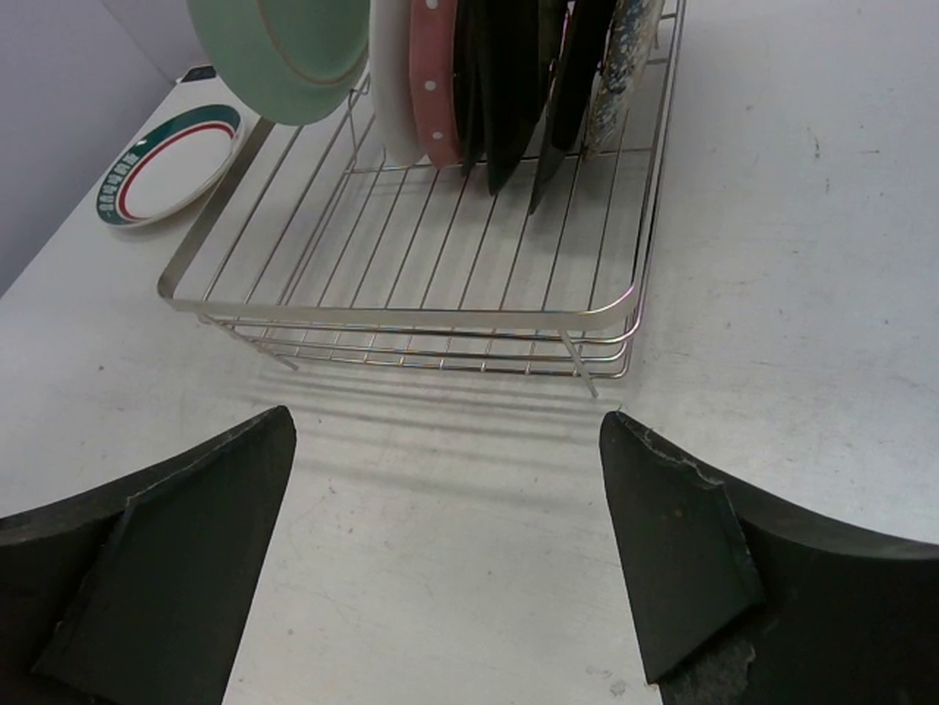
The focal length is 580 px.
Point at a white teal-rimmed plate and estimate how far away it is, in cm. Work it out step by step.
Location: (181, 157)
Opposite edges: (98, 215), (242, 119)
Size in the image = sqrt((242 - 98)^2 + (215 - 119)^2) = 173 px
True size: about 19.8 cm
Distance from the camera = focal length * true size / size in the image = 580 * 19.8 / 173 = 66.4 cm
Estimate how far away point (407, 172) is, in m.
0.532
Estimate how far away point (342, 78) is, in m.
0.396
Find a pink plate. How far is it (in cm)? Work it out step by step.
Location: (429, 21)
Opposite edges: (411, 84), (452, 83)
Size in the image = sqrt((452 - 411)^2 + (84 - 83)^2) = 41 px
True size: about 2.7 cm
Distance from the camera = focal length * true size / size in the image = 580 * 2.7 / 41 = 38.2 cm
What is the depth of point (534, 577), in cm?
31.0
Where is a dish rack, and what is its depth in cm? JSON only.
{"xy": [360, 260], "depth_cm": 49.1}
